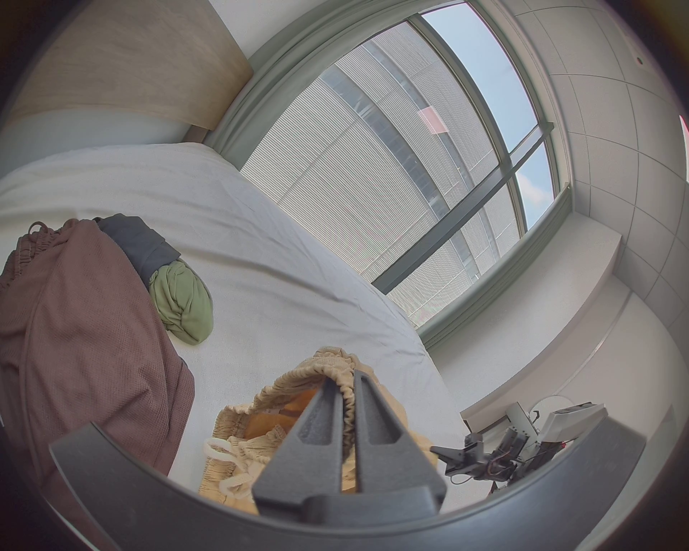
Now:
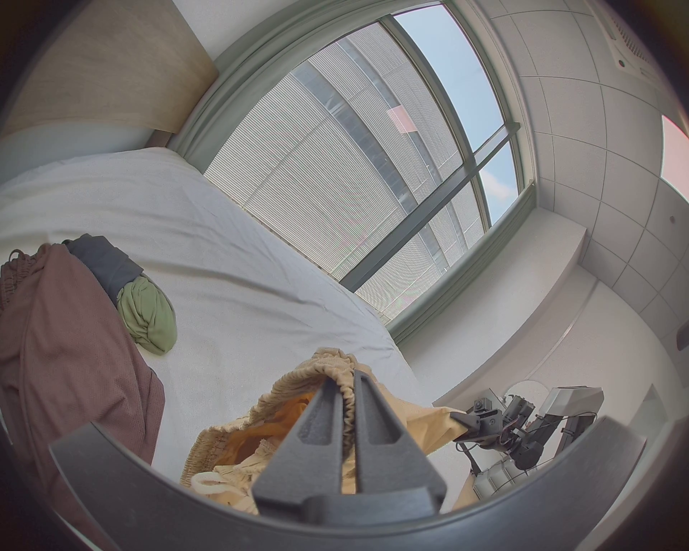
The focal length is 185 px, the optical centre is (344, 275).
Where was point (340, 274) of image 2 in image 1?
[369, 277]
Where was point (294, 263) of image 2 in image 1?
[326, 263]
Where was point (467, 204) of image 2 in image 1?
[499, 208]
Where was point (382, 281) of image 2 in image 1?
[412, 285]
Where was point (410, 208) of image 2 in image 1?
[441, 212]
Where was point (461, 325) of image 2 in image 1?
[491, 334]
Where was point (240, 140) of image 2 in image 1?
[274, 141]
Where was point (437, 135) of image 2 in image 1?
[468, 136]
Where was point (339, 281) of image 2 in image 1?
[371, 283]
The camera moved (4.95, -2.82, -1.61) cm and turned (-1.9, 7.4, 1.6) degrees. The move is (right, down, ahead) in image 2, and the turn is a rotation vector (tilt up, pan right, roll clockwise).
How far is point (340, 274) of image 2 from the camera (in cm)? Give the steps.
Same point in image 1: (369, 277)
Lens distortion: small
Without the rotation = (369, 277) rotated by (1.9, -7.4, -1.6) degrees = (345, 271)
Parallax in x = 345 - 340 = 5 px, too small to triangulate
Depth ≈ 162.4 cm
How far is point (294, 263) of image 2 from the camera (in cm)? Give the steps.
Same point in image 1: (326, 263)
Lens distortion: small
Without the rotation = (326, 263) rotated by (1.9, -7.4, -1.6) degrees = (301, 257)
Parallax in x = 301 - 294 = 7 px, too small to triangulate
Depth ≈ 98.9 cm
